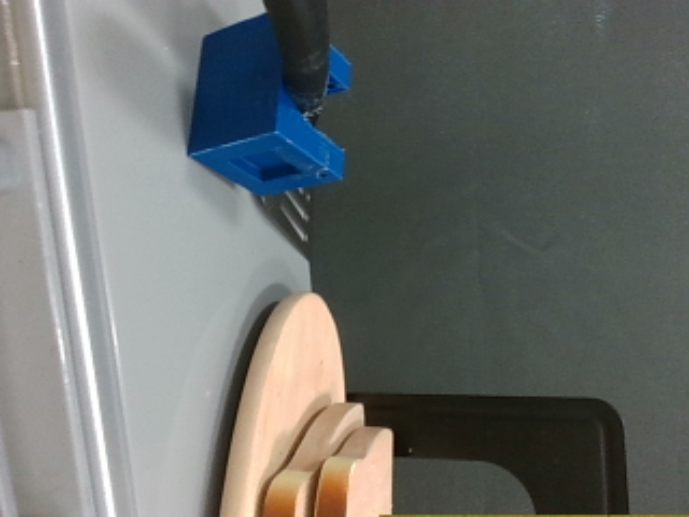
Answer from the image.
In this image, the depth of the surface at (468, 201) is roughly 47.3 centimetres.
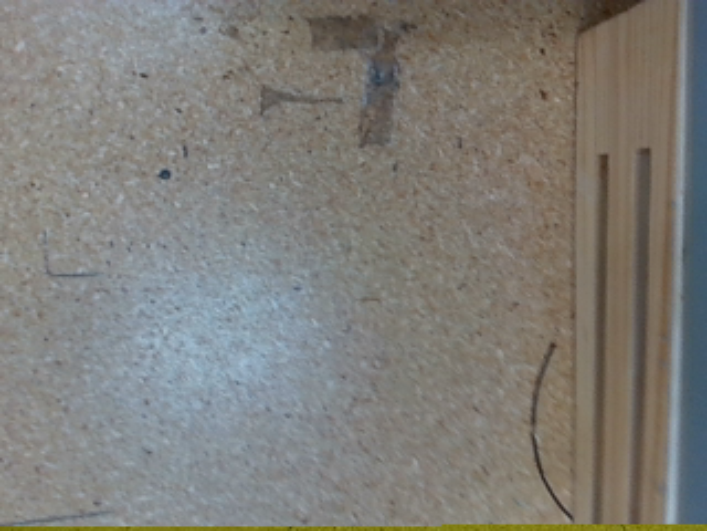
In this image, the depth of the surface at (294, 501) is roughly 24.7 centimetres.
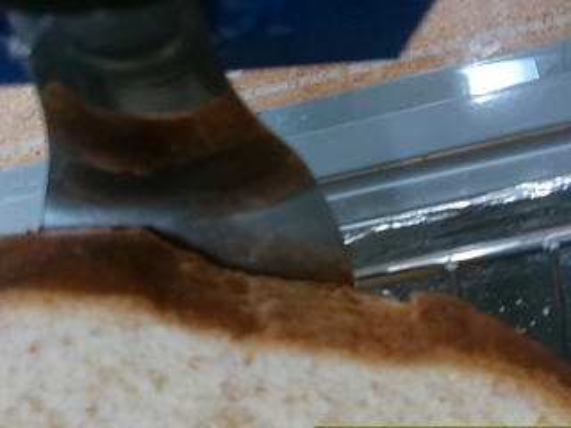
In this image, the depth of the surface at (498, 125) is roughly 15.1 centimetres.
